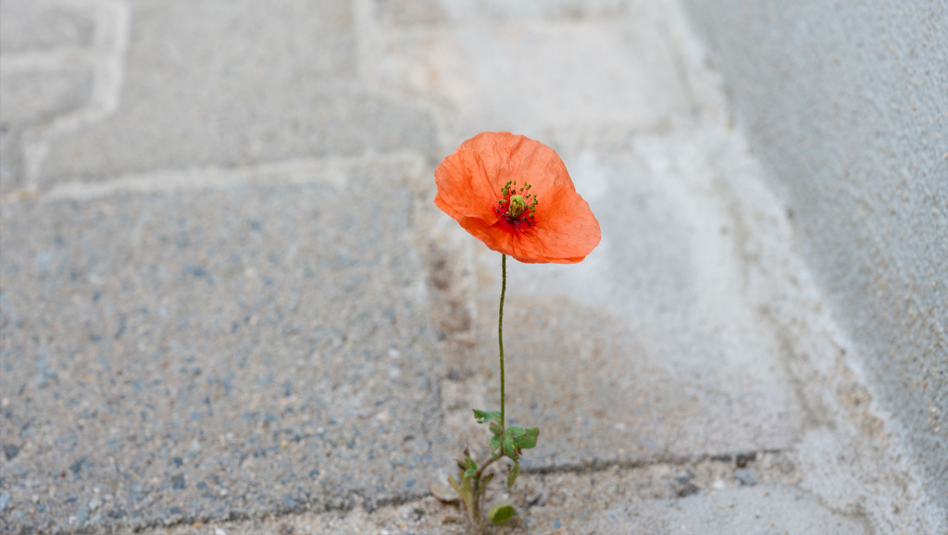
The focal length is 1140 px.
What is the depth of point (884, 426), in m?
0.432
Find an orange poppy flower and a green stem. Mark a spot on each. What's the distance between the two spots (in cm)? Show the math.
Orange poppy flower: pixel (516, 198), depth ≈ 34.9 cm
Green stem: pixel (501, 330), depth ≈ 37.4 cm
Difference across the image ≈ 4.2 cm
Depth difference = 37.4 − 34.9 = 2.5 cm
Distance = √(difference across the image² + depth difference²) = √(4.2² + 2.5²) = 4.9 cm
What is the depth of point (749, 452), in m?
0.432
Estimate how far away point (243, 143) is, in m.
0.555
